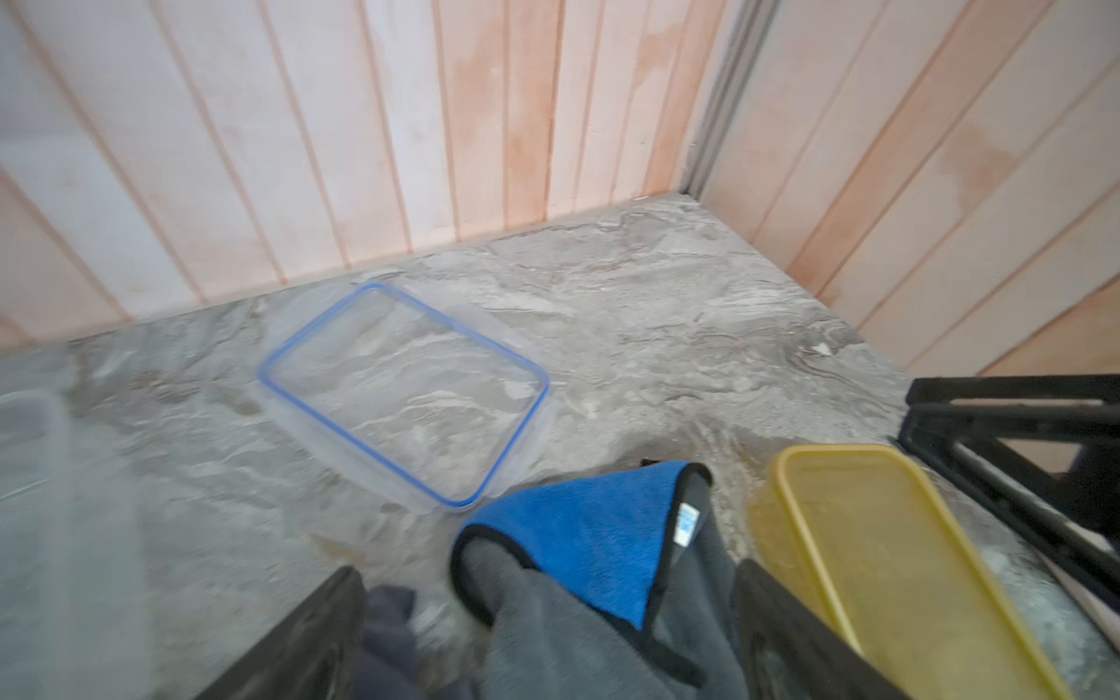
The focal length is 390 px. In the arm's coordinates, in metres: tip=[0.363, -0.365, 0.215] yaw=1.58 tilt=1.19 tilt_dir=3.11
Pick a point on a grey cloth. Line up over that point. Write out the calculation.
Grey cloth: pixel (557, 652)
Where the gripper would land: (518, 660)
Offset right in the image ≈ 0.022 m
Offset up in the image ≈ 0.005 m
Image right, in the arm's axes = (cos(yaw), sin(yaw)) = (cos(1.58), sin(1.58)) = (-0.009, 1.000)
Image up, in the arm's axes = (-sin(yaw), cos(yaw)) = (-1.000, -0.009)
Move = offset right * image right + offset up * image up = 0.022 * (-0.009, 1.000) + 0.005 * (-1.000, -0.009) = (-0.005, 0.022) m
New position = tip + move = (0.363, -0.365) + (-0.005, 0.022) = (0.358, -0.343) m
Distance to move = sqrt((-0.005)^2 + 0.022^2) = 0.023 m
Already lined up (within 0.02 m)? 0.023 >= 0.02, so no
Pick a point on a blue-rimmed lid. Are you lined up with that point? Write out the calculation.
Blue-rimmed lid: pixel (406, 385)
Where the gripper would land: (518, 660)
Offset right in the image ≈ -0.111 m
Offset up in the image ≈ 0.197 m
Image right, in the arm's axes = (cos(yaw), sin(yaw)) = (cos(1.58), sin(1.58)) = (-0.009, 1.000)
Image up, in the arm's axes = (-sin(yaw), cos(yaw)) = (-1.000, -0.009)
Move = offset right * image right + offset up * image up = -0.111 * (-0.009, 1.000) + 0.197 * (-1.000, -0.009) = (-0.196, -0.113) m
New position = tip + move = (0.363, -0.365) + (-0.196, -0.113) = (0.167, -0.478) m
Distance to move = sqrt((-0.196)^2 + (-0.113)^2) = 0.226 m
Lined up (within 0.02 m)? 0.226 >= 0.02, so no
